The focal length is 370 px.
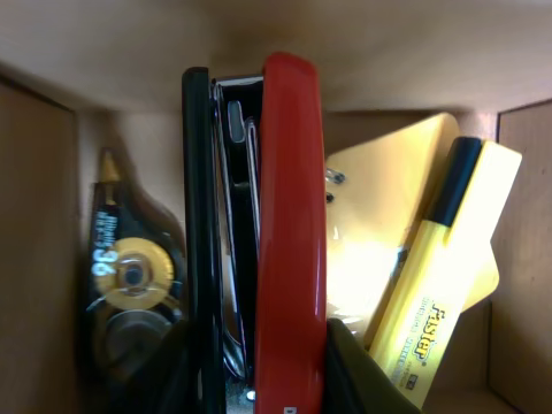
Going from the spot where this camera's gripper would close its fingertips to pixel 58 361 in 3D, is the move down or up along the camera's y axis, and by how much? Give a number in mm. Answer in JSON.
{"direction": "down", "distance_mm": 20}

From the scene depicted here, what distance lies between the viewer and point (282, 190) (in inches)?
2.93

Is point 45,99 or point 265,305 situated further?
point 45,99

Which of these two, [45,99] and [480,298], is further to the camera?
[480,298]

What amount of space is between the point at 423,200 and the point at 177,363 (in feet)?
0.366

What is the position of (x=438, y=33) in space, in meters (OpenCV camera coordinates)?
(0.036, -0.039, 0.085)

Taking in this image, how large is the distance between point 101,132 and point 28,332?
0.077m

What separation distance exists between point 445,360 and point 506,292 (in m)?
0.041

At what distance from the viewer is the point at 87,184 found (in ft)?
0.476

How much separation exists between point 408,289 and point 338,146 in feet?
0.205

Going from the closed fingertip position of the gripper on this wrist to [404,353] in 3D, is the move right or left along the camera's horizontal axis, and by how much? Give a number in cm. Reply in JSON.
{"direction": "right", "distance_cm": 5.3}

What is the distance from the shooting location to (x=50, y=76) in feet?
0.317

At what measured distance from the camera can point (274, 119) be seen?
7.4 centimetres

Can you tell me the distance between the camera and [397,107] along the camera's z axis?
15.2 cm

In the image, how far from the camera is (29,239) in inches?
4.20

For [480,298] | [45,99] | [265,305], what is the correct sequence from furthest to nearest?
[480,298]
[45,99]
[265,305]

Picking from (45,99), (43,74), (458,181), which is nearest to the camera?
(43,74)

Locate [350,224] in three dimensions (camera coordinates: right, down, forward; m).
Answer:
(0.028, 0.007, 0.144)

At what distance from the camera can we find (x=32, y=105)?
10.8cm

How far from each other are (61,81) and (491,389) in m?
0.212

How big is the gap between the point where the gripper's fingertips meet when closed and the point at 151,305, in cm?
6.5

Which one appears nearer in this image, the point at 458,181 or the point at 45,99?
the point at 45,99

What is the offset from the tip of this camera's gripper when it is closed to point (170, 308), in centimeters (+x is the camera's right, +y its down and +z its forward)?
(-3.6, 0.6, 5.0)

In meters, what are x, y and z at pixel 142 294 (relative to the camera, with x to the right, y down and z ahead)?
(-0.052, 0.034, 0.143)

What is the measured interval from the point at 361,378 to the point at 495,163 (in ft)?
0.340

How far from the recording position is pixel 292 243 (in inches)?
2.96

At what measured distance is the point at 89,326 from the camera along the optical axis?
0.144m
